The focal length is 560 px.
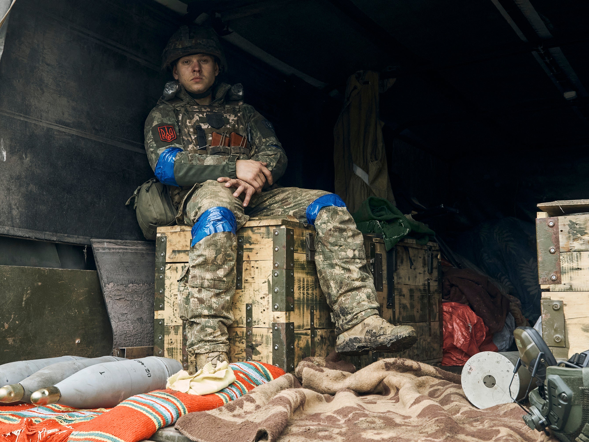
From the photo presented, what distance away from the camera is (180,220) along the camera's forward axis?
10.2 ft

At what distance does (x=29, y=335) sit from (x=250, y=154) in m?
1.59

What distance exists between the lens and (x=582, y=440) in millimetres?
1436

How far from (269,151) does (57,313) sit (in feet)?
4.83

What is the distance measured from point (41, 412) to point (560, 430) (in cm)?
168

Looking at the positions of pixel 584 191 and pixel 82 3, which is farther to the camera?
pixel 584 191

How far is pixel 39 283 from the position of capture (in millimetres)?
2815

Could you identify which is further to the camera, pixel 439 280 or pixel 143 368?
pixel 439 280

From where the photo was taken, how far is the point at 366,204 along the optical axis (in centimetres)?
373

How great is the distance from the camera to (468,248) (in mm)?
6018

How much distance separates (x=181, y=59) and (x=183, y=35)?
0.14 m

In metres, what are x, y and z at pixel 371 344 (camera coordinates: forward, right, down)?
(2.64, 0.36, 0.58)

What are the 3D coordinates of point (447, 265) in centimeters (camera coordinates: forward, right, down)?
(508, 139, 40)

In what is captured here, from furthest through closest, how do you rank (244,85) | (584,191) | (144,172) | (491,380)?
(584,191) → (244,85) → (144,172) → (491,380)

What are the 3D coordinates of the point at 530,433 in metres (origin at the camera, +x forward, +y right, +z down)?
(1.69, 0.72, 0.65)

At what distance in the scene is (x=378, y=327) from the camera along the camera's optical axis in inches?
105

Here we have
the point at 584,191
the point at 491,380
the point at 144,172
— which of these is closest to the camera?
the point at 491,380

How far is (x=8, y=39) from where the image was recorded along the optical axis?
284 cm

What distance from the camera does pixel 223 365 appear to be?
223 centimetres

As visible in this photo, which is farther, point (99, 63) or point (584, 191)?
point (584, 191)

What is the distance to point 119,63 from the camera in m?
3.43

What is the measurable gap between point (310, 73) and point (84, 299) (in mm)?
2777

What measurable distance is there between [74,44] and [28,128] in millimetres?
597
